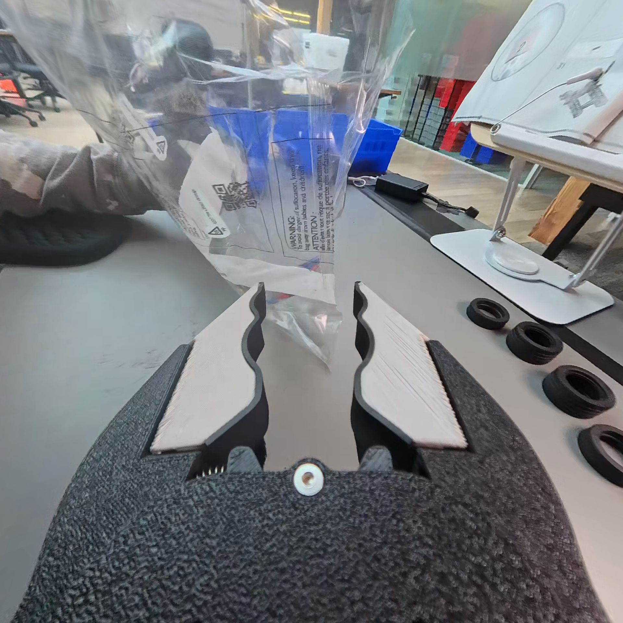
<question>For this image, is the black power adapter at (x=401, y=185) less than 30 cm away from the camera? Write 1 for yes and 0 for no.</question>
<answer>0</answer>
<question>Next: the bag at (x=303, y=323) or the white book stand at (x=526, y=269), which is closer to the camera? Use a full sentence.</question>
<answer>Between the bag at (x=303, y=323) and the white book stand at (x=526, y=269), the one closer to the camera is the bag.</answer>
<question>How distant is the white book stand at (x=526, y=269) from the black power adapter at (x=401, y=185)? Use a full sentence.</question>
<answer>The vector from the black power adapter at (x=401, y=185) to the white book stand at (x=526, y=269) has a length of 31.7 cm.</answer>
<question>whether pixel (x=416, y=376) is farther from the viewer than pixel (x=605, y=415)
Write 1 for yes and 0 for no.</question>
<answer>0</answer>
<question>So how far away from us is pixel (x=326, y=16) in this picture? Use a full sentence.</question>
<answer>The estimated depth of pixel (x=326, y=16) from the camera is 9.4 cm.</answer>
